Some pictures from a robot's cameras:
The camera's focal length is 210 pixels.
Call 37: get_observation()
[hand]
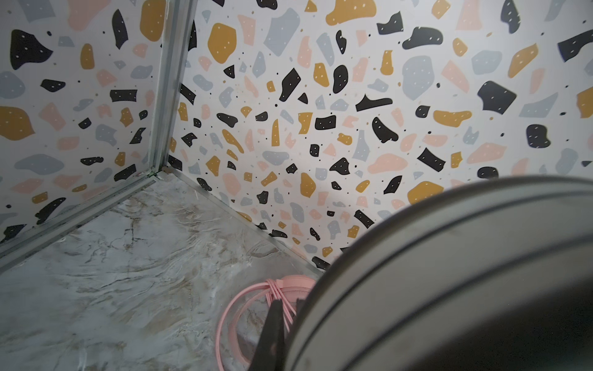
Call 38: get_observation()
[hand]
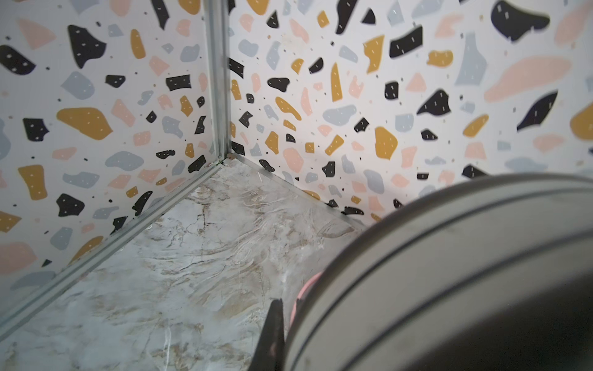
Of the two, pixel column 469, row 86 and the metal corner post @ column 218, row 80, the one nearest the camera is pixel column 469, row 86.
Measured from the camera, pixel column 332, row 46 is 34.0 cm away.
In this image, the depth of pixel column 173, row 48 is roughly 35.9 cm.
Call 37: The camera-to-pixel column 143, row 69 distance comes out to 40.0 cm.
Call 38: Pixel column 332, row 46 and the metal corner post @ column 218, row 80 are 24.6 cm apart.
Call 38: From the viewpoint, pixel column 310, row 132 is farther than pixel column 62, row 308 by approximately 15.9 cm.
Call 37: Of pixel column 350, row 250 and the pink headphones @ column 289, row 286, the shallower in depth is pixel column 350, row 250.
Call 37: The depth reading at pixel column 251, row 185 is 55.1 cm.
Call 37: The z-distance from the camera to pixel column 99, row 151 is 41.3 cm.
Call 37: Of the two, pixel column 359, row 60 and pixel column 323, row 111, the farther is pixel column 323, row 111.
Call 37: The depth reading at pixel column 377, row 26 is 33.5 cm.
